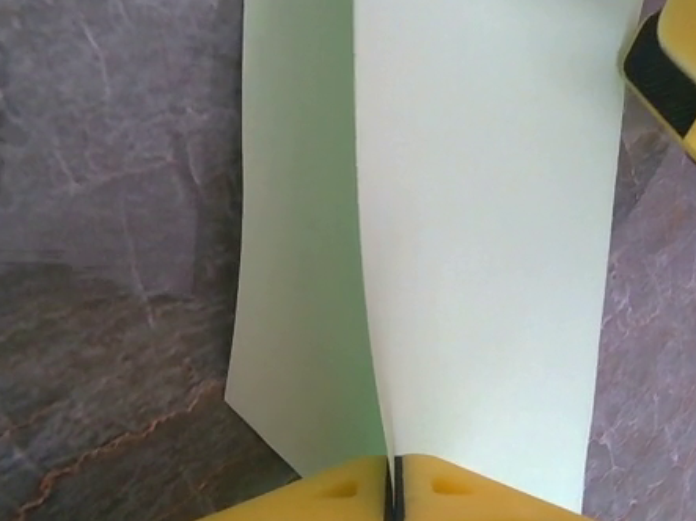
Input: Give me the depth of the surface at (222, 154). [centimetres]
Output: 8.4 centimetres
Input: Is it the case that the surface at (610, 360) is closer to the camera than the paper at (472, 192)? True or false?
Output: False
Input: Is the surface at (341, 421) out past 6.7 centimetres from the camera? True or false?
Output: True
